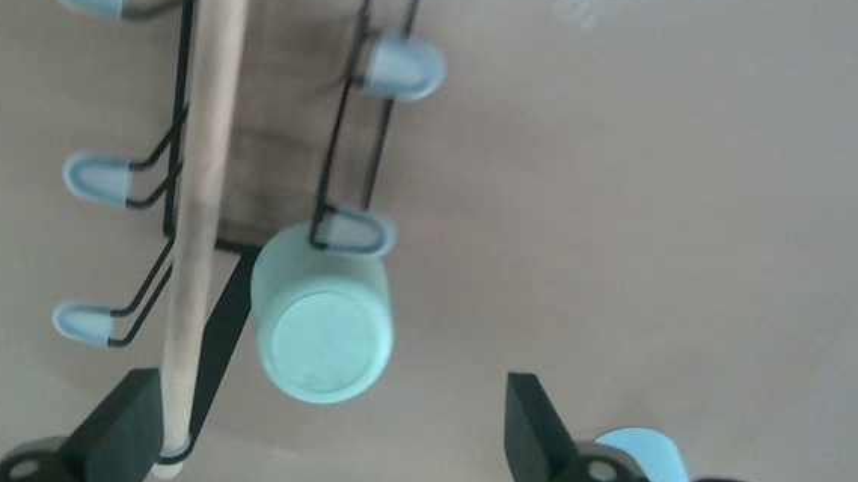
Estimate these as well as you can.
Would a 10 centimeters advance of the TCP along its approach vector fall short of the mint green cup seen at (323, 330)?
Nope

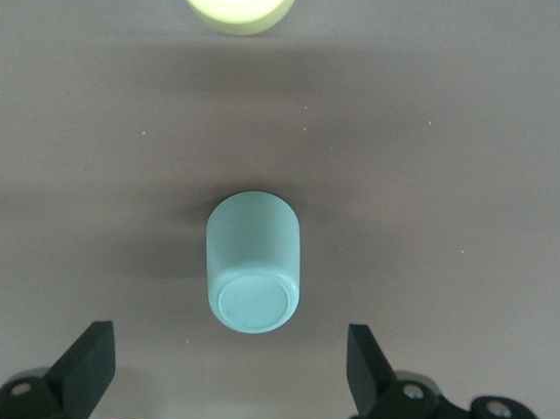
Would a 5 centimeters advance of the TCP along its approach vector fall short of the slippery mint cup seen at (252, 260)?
Yep

